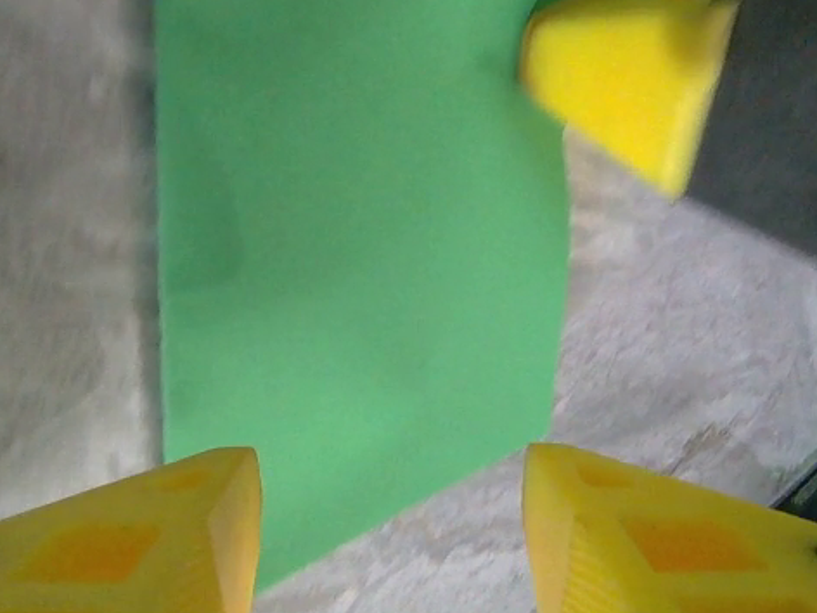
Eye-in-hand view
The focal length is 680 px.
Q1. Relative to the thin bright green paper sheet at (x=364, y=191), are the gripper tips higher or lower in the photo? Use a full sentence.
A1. In the photo, the gripper tips appear lower than the thin bright green paper sheet at (x=364, y=191).

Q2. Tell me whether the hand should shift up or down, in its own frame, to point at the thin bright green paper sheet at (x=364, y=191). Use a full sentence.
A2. In the gripper's frame, the vertical direction toward the thin bright green paper sheet at (x=364, y=191) is up.

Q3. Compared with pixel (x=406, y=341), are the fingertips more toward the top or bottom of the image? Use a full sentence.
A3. The fingertips are closer to the bottom edge than pixel (x=406, y=341).

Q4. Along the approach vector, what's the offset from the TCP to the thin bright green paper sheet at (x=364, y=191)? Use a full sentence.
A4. Counting only the direction the gripper points, the thin bright green paper sheet at (x=364, y=191) is ahead of the jaw tips by 42 millimetres.

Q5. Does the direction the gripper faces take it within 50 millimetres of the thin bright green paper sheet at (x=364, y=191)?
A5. Yes.

